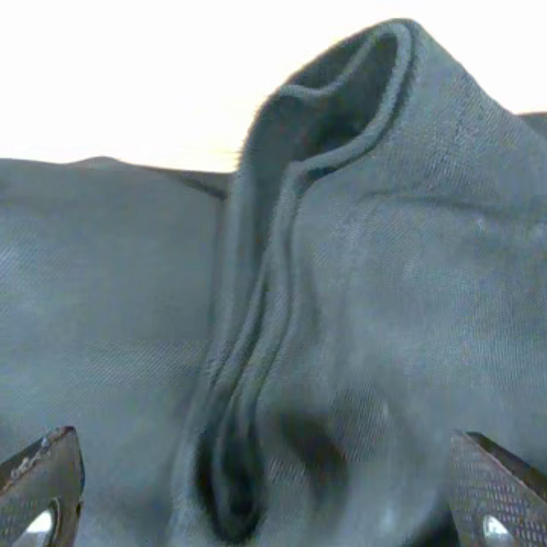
remaining TCP advance to the dark garment at (477, 268): 63 mm
the dark garment at (477, 268) left-right relation to gripper: right
